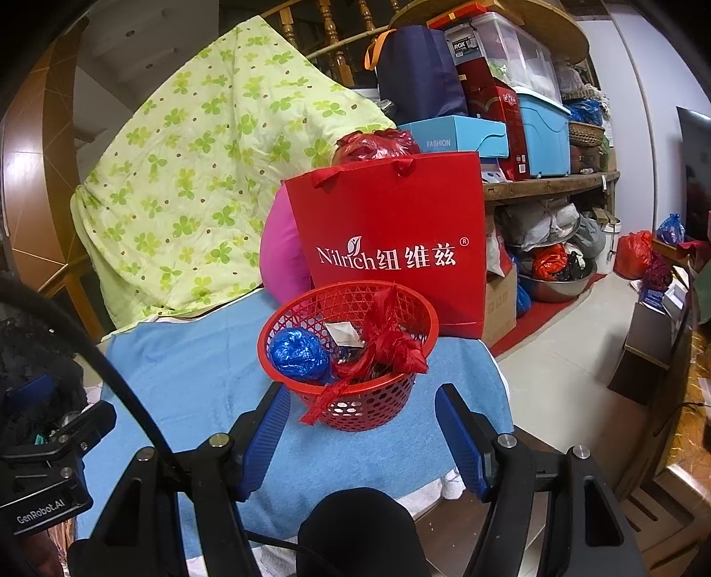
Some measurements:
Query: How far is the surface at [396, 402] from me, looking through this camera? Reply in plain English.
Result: I'd say 33.0 centimeters.
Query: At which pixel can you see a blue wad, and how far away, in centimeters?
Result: [297, 355], 29.3 centimeters
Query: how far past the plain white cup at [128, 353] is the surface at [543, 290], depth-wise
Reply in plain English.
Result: I can't answer that: there isn't a plain white cup in the photo.
